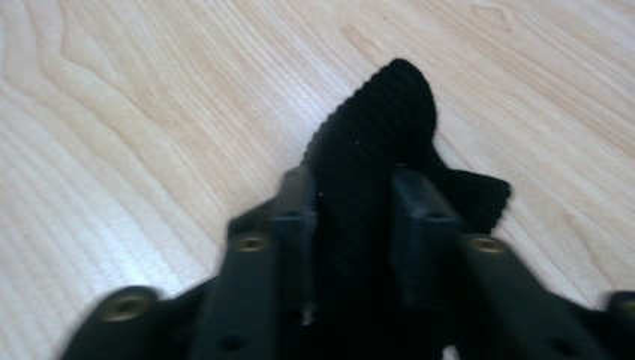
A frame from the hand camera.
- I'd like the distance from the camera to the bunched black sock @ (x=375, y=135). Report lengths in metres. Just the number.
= 0.091
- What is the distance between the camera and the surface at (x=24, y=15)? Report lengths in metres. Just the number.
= 0.154
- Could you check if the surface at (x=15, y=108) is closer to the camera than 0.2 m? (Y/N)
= Y
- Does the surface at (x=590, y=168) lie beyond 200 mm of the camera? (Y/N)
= N
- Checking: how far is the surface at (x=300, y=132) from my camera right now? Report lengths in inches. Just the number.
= 5.1
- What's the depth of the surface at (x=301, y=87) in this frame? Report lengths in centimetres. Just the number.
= 13.8
